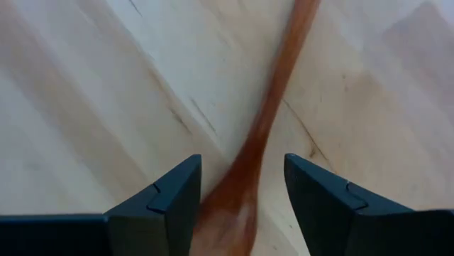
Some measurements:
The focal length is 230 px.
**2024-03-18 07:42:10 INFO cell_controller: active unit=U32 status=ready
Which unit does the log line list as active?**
The log line lists U32 as the active unit.

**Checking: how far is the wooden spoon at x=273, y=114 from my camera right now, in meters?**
0.129 m

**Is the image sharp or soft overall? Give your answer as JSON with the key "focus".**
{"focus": "soft"}

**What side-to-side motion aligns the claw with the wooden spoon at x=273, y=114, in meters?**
Right: 0.016 m

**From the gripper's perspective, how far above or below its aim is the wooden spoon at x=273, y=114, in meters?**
Up: 0.017 m

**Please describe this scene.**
A reddish-brown utensil that looks like a wooden spoon lies diagonally on a pale surface with wood-like grain and brownish streaks. Two black gripper fingers reach in from the bottom of the view, one on each side of it.

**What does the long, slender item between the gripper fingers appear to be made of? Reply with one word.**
Wood

